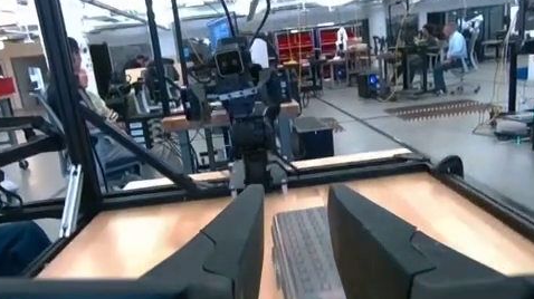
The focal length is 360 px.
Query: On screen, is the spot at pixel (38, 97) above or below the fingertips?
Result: Above
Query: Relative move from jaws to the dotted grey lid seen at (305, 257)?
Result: Right by 30 mm, then down by 214 mm, then forward by 238 mm
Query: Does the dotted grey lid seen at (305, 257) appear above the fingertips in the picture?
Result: No
